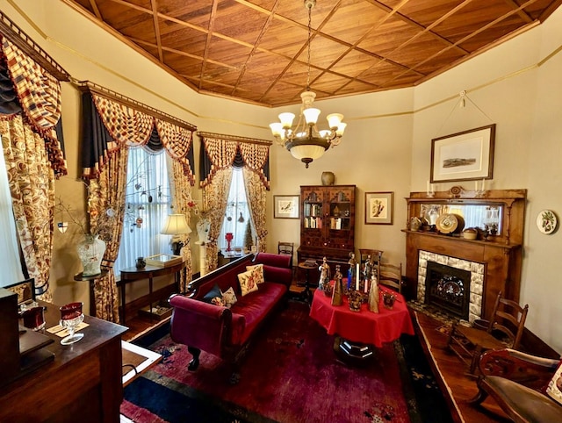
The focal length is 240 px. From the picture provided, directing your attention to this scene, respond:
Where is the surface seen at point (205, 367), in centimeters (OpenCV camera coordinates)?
(-83, 171, 258)

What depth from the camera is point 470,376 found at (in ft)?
8.08

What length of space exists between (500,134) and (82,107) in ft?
17.8

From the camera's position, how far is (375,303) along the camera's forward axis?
2568mm

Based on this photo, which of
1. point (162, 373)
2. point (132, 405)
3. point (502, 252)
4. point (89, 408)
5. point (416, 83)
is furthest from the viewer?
point (416, 83)

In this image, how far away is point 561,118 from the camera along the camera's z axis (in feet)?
8.54

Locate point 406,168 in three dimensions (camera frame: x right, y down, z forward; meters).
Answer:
(2.43, -0.83, 4.57)

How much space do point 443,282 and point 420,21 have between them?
3769 mm

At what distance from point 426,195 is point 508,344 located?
235cm

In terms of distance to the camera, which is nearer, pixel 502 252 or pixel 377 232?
pixel 502 252

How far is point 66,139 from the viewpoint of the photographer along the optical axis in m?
2.61

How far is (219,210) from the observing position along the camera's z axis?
477 centimetres

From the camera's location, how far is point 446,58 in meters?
3.63

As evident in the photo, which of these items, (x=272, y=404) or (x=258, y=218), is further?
(x=258, y=218)

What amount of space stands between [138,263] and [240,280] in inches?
57.3

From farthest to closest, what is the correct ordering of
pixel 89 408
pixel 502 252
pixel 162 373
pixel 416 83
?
pixel 416 83 > pixel 502 252 > pixel 162 373 > pixel 89 408

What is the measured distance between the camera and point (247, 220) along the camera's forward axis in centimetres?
538

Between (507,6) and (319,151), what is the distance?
2611 mm

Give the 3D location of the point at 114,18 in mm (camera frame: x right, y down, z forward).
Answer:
(-1972, -2284, 2795)

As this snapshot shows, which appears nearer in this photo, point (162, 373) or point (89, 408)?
point (89, 408)

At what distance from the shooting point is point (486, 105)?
3.43 m

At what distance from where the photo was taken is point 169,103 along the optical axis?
3994 millimetres

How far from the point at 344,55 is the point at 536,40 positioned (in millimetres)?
2285
